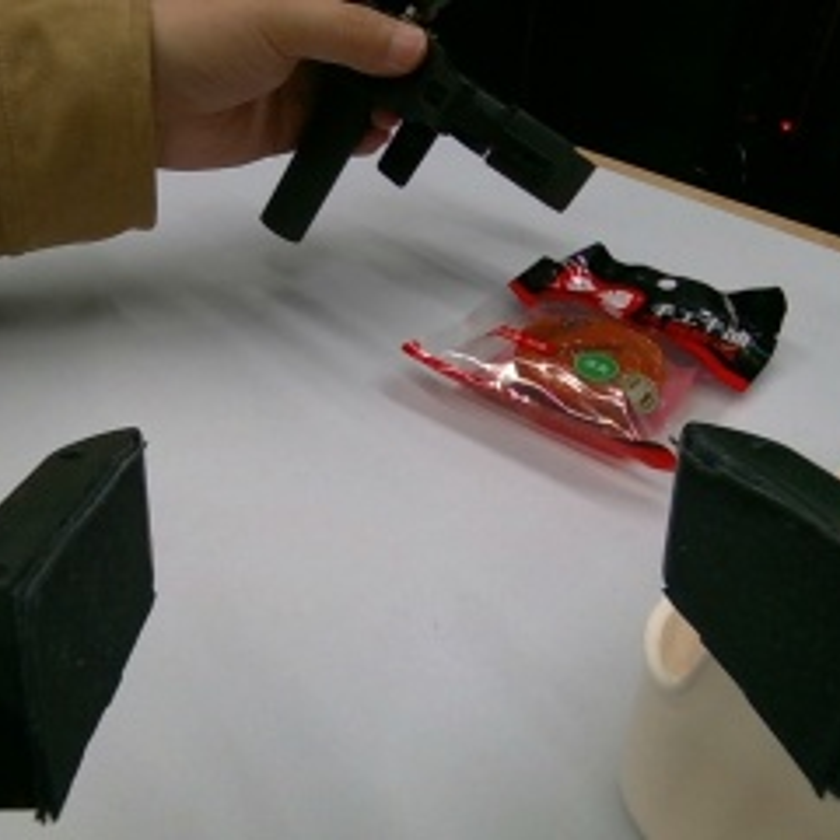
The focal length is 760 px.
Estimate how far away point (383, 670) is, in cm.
21.1
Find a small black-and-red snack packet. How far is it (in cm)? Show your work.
Location: (719, 323)
Edge pixels: (567, 260), (774, 346)
Apparent span = sqrt((774 - 567)^2 + (346 - 260)^2) = 224 px
Physical span: about 10.4 cm
Depth = focal length * physical span / apparent span = 760 * 10.4 / 224 = 35.3 cm
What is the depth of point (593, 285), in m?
0.375
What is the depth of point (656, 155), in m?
1.592
